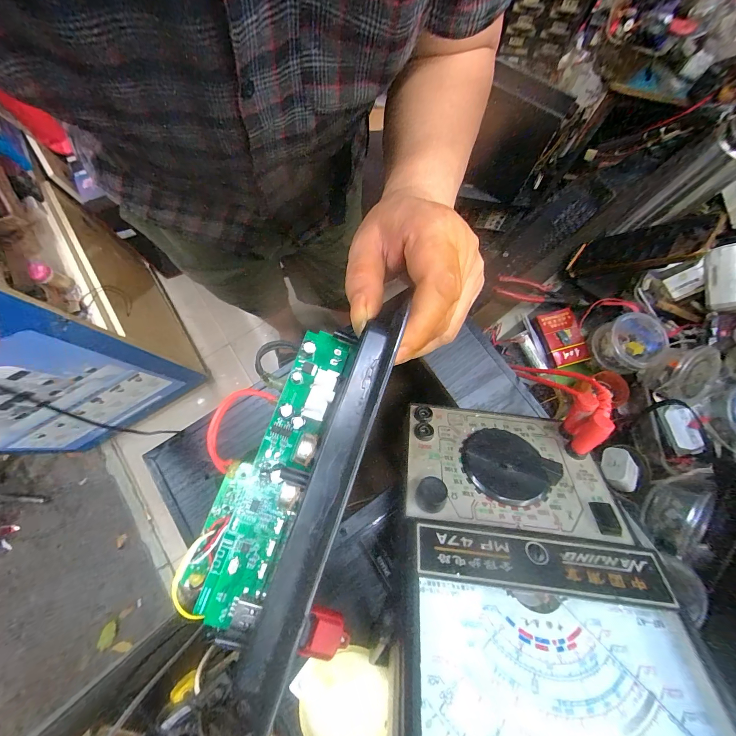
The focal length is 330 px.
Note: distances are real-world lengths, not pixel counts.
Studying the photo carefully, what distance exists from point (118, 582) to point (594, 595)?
1693 millimetres

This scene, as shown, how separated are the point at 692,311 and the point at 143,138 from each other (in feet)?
2.205

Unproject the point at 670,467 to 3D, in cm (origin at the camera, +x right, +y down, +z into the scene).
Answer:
(38.8, 12.7, 41.6)

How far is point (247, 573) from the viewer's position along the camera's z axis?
160mm

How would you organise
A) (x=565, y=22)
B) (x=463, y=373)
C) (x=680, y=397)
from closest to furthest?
1. (x=463, y=373)
2. (x=680, y=397)
3. (x=565, y=22)

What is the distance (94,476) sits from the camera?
4.460ft

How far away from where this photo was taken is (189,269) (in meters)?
0.676

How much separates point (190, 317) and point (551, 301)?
1.284m

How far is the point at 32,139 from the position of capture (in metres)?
0.998

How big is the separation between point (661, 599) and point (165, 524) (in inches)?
58.69

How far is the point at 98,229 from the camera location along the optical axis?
1.083 meters

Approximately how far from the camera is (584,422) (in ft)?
0.598

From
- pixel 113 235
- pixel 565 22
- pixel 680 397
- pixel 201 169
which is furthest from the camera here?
pixel 113 235

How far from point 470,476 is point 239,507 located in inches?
4.72

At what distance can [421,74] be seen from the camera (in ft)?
0.971

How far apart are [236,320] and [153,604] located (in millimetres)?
1179

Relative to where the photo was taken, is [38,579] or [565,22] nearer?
[565,22]

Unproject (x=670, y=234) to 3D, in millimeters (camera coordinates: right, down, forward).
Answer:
(446, -197, 479)

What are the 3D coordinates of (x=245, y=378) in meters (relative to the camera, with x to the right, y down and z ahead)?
(-0.494, 0.042, 1.316)

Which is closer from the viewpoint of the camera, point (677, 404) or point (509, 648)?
point (509, 648)

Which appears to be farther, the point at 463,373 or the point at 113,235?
the point at 113,235

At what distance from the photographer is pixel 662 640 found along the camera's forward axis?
0.124m

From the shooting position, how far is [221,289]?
791 millimetres
